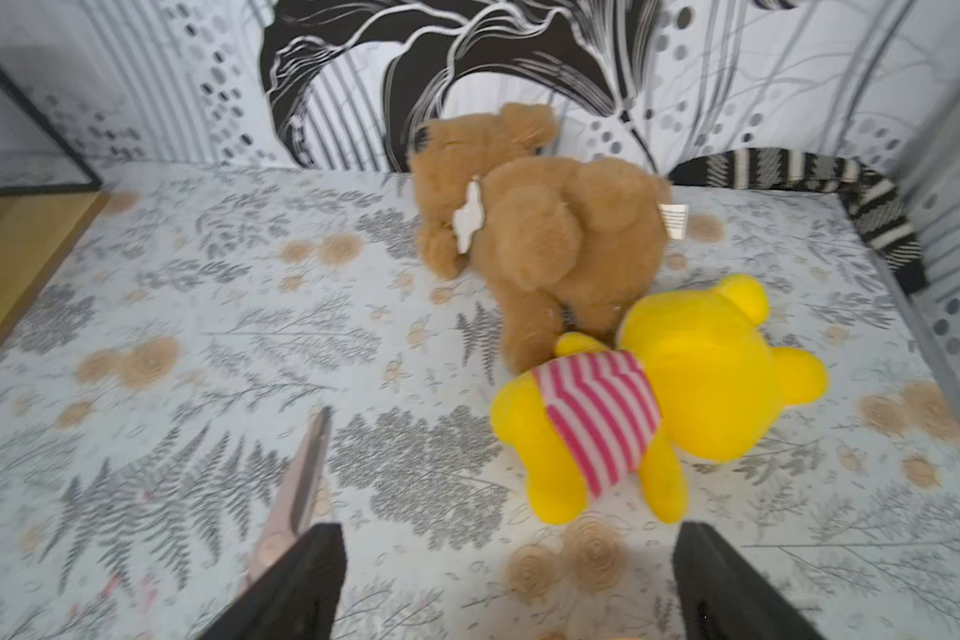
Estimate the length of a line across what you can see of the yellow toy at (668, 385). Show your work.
Actual size: about 19.9 cm
Endpoints: (531, 506), (766, 300)
Size in pixels = sqrt((766 - 531)^2 + (506 - 300)^2) = 313 px
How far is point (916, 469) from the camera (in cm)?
29.3
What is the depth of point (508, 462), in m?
0.30
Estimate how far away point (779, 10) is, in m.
0.36
